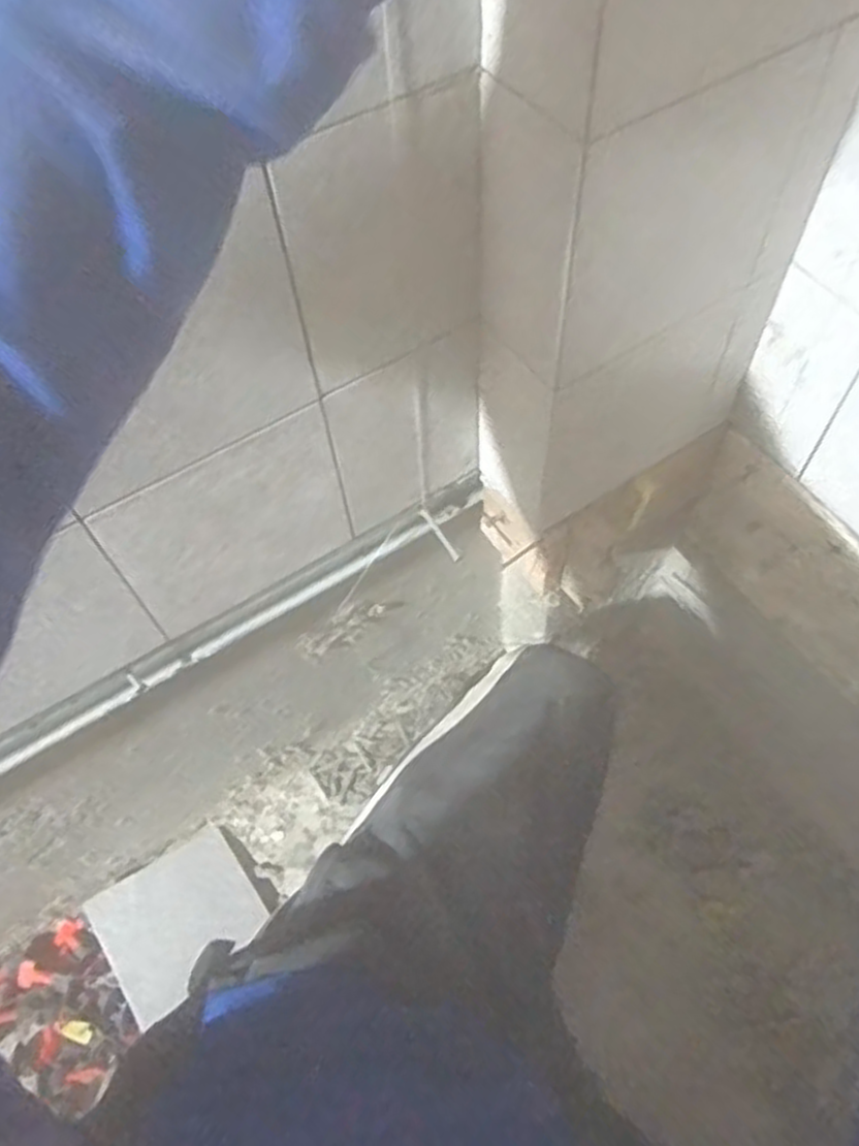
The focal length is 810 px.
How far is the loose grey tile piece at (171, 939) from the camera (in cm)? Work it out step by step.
Endpoints: (112, 973), (255, 885)
Actual size ≈ 16.2 cm
Size in pixels = √((255 − 112)² + (973 − 885)²) = 168 px
Depth = focal length × actual size ÷ size in pixels = 810 × 16.2 ÷ 168 = 78.1 cm
